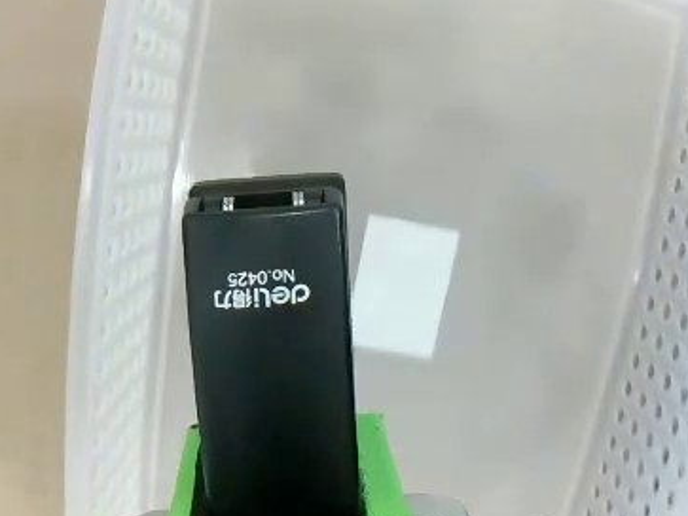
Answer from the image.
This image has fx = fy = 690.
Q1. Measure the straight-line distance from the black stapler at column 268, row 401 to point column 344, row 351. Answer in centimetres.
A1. 1.5

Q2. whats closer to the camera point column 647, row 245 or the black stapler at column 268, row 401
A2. black stapler at column 268, row 401

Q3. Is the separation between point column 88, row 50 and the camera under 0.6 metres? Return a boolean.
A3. true

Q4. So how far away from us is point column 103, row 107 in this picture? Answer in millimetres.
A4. 170

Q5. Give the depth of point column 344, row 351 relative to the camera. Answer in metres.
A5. 0.115

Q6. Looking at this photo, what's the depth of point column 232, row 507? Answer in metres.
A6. 0.114

